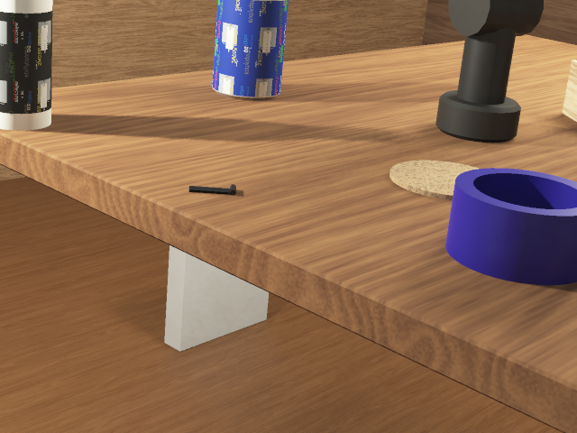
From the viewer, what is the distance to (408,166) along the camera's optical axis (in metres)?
0.87

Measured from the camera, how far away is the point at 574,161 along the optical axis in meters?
0.95

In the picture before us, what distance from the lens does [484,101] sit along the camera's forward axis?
0.99 m

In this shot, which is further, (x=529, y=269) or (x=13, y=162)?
(x=13, y=162)

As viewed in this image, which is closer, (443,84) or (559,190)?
(559,190)

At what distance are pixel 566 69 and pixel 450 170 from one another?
61.3cm

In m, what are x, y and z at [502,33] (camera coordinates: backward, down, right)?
(-0.970, -0.175, 0.205)

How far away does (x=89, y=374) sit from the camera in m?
2.19

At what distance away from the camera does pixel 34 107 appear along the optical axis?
885 mm

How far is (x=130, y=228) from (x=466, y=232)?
2.44m

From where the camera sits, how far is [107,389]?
2141 mm

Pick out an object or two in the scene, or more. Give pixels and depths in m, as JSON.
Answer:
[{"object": "hex key", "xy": [214, 189], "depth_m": 0.770}]

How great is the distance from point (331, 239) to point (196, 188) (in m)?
0.12

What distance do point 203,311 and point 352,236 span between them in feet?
5.44

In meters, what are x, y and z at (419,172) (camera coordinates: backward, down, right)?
(-0.859, -0.037, 0.111)

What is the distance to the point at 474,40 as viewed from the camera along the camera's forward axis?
38.52 inches

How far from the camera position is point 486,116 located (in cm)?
97.8

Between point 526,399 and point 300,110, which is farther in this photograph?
point 300,110
